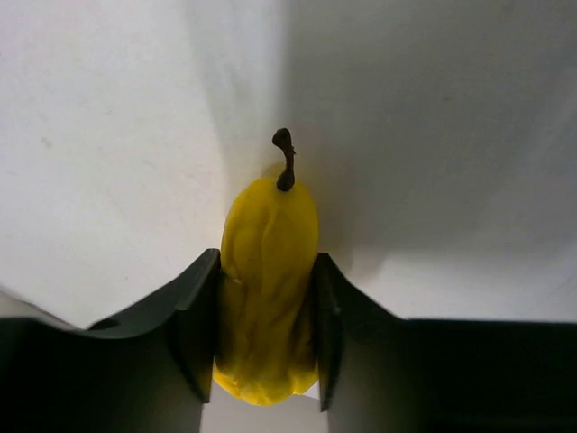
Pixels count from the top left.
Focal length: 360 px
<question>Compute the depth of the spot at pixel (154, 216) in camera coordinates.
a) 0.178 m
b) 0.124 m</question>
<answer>a</answer>
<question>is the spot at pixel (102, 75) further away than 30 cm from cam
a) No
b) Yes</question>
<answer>a</answer>
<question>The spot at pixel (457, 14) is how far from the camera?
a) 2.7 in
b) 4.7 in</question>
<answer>a</answer>
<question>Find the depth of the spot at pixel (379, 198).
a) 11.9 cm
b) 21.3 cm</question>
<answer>a</answer>
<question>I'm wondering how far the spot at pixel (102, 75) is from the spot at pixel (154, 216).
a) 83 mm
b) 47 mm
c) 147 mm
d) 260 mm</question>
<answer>a</answer>
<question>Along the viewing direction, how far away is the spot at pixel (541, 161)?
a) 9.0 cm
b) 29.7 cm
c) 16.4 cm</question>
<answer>a</answer>
